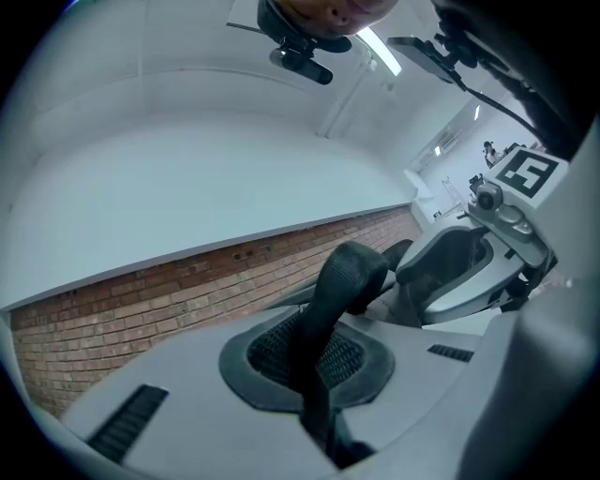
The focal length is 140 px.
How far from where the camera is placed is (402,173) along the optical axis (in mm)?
2552

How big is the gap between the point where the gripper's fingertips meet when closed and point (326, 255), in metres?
0.932

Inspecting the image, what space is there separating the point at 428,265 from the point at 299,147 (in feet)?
5.327

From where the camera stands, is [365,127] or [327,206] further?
[365,127]

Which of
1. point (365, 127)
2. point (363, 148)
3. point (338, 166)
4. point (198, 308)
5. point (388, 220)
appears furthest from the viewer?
point (363, 148)

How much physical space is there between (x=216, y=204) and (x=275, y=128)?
4.172 ft

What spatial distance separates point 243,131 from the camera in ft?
3.575

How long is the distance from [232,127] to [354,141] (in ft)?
7.870

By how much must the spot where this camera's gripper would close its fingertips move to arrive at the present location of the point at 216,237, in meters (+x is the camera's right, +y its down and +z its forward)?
(-0.416, -0.058, 0.506)

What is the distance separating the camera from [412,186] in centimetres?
246.0

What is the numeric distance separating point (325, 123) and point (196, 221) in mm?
2318

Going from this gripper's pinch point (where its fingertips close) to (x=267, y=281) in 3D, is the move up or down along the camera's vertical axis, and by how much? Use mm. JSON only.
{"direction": "down", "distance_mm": 186}

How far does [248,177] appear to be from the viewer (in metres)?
0.870

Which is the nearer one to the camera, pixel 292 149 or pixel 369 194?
pixel 292 149

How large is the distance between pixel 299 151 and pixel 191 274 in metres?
1.401

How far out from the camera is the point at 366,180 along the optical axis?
5.627 feet

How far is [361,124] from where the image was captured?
2.112 metres

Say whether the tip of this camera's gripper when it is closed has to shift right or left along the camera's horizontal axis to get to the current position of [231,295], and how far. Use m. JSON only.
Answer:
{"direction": "left", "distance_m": 0.360}

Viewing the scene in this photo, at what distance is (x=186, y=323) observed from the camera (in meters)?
0.483

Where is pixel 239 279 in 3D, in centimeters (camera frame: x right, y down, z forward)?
(-32.6, 21.6, 69.2)

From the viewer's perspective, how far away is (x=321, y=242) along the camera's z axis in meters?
1.056

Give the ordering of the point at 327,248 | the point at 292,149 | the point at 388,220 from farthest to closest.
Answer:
the point at 388,220
the point at 292,149
the point at 327,248

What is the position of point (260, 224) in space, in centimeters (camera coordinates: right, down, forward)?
(-22.9, -7.7, 75.8)

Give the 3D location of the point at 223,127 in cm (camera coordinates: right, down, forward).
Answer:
(-72.0, -102.8, 100.9)

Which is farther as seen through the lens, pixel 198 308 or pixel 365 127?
pixel 365 127

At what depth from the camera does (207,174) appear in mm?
736

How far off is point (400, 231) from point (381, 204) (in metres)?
0.650
